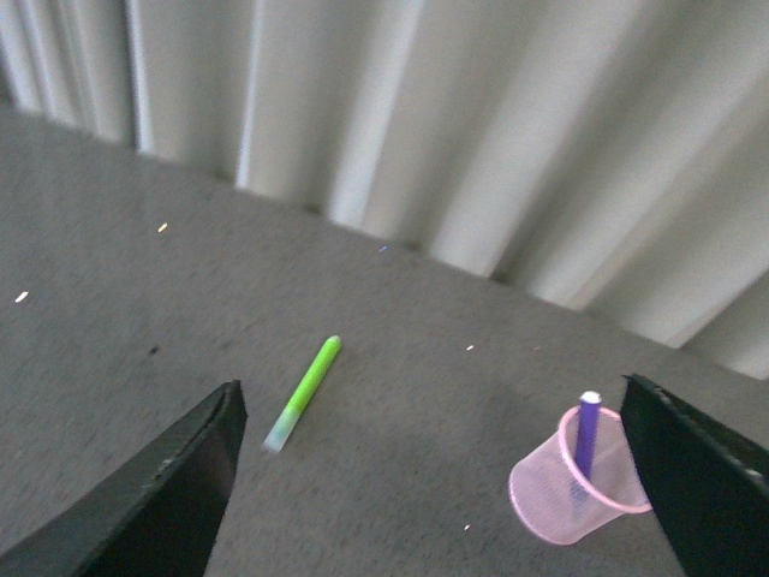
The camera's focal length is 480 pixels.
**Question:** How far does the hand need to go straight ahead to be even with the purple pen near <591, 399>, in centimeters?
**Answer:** 20.9 cm

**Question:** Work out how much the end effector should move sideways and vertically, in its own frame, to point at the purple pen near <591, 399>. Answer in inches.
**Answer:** 6.1 in to the right, 7.5 in down

